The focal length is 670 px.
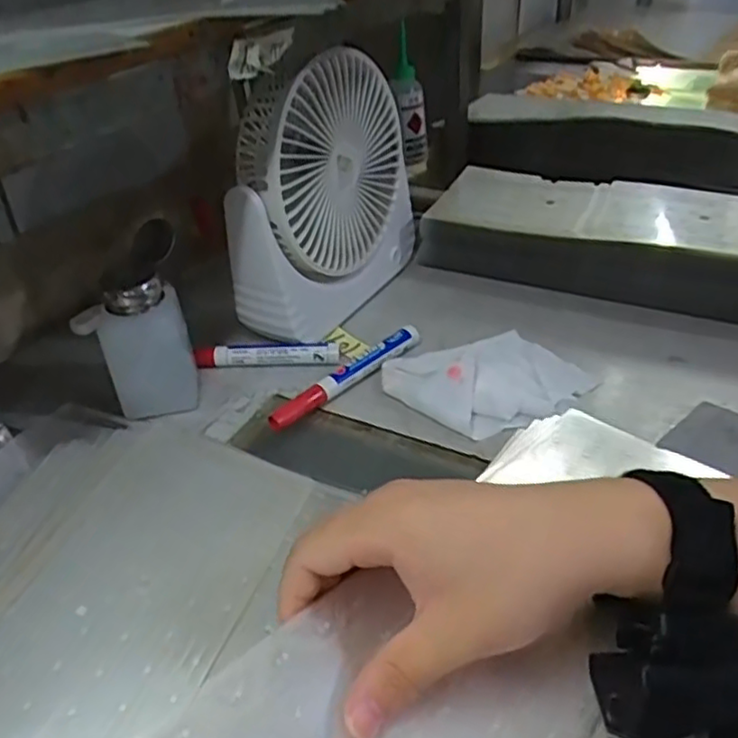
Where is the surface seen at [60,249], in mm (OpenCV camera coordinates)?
(-290, -113, 635)

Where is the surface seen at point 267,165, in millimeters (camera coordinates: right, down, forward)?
(-69, -138, 459)

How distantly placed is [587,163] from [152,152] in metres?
0.46

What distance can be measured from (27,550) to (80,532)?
27mm

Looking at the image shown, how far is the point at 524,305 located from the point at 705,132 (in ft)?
0.89

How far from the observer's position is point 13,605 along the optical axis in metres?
0.33

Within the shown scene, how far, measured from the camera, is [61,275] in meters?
0.65

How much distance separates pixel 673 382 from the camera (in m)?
0.48

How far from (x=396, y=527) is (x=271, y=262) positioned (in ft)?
0.91

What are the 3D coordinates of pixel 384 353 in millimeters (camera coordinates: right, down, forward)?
(12, -12, 514)

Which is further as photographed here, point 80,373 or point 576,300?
point 576,300

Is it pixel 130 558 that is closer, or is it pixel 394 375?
pixel 130 558

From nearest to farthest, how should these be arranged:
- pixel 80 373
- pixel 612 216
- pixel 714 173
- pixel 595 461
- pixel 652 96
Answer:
pixel 595 461, pixel 80 373, pixel 612 216, pixel 714 173, pixel 652 96

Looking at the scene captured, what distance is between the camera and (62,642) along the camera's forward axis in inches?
12.42

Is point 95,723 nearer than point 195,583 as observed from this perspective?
Yes

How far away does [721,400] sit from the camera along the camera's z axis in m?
0.46

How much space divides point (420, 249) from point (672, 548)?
427mm

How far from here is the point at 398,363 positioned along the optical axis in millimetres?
509

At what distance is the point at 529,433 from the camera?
40.3 centimetres

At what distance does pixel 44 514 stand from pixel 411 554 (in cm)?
22.7

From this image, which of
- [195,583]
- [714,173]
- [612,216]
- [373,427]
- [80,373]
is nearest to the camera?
[195,583]

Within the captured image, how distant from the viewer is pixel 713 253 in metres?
0.51

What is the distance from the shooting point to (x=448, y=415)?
1.509 ft
